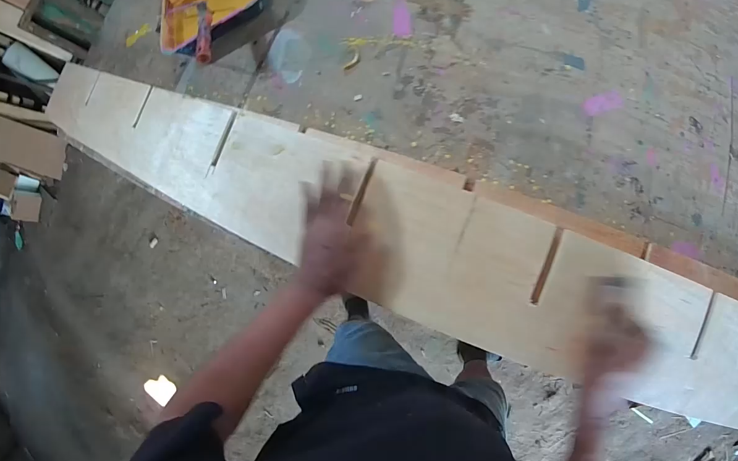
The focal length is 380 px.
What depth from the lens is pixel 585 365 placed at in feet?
1.40

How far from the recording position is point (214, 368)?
0.38 m

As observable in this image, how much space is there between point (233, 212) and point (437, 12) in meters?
0.51

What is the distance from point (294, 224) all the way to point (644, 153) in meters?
0.58

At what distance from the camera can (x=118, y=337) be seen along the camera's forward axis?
1716 millimetres

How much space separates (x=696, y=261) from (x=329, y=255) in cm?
57.7

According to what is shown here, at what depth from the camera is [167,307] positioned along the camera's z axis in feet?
5.62

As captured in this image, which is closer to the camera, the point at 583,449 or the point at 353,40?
the point at 583,449

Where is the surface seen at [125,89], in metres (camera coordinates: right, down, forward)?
(-0.602, -0.332, 0.746)

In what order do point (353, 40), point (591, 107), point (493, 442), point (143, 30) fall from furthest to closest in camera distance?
point (143, 30), point (353, 40), point (591, 107), point (493, 442)

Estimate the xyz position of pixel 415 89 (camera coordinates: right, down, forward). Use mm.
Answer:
(76, -232, 595)

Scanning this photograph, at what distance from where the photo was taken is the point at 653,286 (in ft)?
1.39

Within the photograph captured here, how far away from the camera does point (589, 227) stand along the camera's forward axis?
1.596 ft

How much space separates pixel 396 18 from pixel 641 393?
74.0cm

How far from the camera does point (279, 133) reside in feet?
2.01

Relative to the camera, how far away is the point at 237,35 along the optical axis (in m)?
0.71

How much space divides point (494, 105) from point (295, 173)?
33.8 centimetres

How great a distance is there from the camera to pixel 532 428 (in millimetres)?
1259

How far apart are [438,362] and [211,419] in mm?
1135

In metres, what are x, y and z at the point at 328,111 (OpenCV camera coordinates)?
(-0.072, -0.207, 0.640)

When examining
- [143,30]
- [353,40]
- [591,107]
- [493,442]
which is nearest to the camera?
[493,442]
